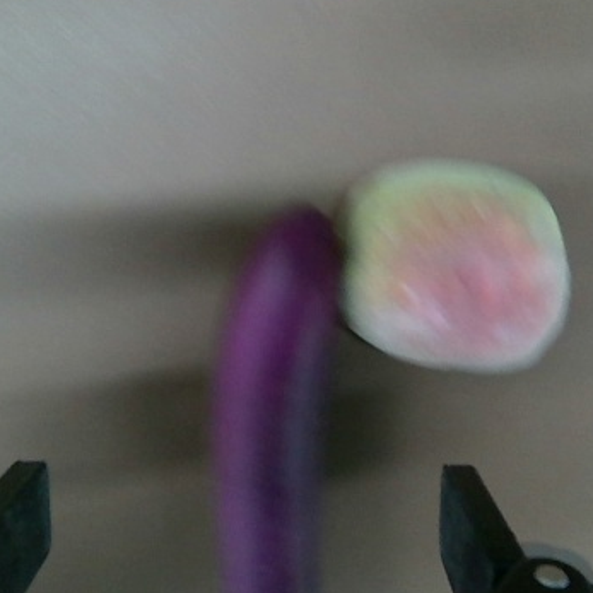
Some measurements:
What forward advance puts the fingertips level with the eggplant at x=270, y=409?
roughly 2.1 inches
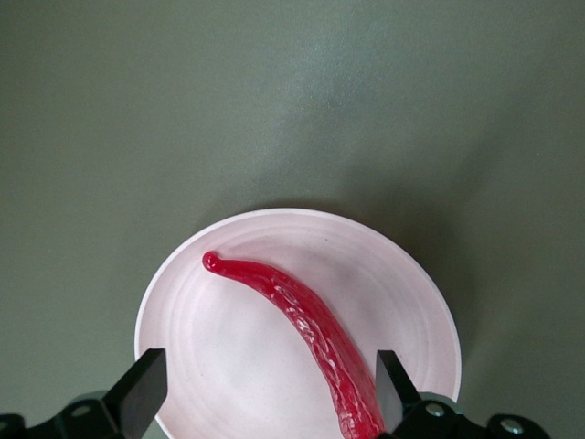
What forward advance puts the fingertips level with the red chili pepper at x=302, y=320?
roughly 1.7 inches
